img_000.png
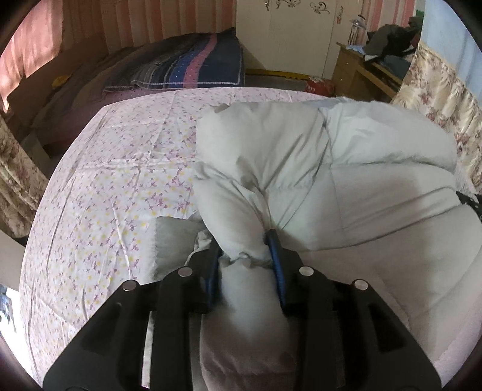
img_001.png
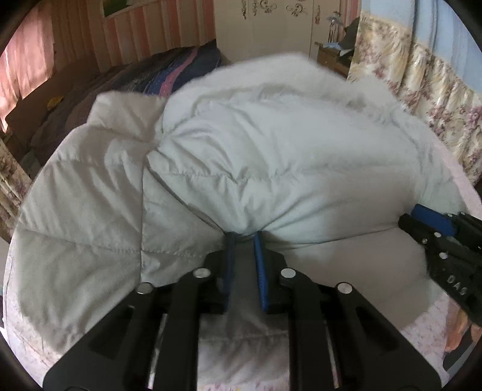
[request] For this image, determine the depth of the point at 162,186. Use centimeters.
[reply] About 11.6 centimetres.
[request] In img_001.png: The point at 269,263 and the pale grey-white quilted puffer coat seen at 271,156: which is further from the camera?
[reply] The pale grey-white quilted puffer coat seen at 271,156.
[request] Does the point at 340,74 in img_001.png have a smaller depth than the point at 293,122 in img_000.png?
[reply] No.
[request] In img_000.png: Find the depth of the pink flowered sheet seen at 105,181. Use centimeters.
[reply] About 17.1 centimetres.
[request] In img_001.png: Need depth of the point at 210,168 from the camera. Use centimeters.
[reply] About 11.8 centimetres.
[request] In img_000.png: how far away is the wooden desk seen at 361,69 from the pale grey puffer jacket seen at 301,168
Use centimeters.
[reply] About 170.0 centimetres.
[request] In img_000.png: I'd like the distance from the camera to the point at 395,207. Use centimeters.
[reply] About 13.1 centimetres.
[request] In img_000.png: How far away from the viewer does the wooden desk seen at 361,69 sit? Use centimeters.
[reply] About 106.9 centimetres.
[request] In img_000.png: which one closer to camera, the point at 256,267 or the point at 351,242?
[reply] The point at 256,267.
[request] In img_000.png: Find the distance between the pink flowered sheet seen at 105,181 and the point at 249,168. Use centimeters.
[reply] About 16.5 centimetres.
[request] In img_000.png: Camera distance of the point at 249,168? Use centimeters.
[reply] About 13.1 centimetres.
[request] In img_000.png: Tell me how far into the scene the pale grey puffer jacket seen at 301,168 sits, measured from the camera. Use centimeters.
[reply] About 14.5 centimetres.
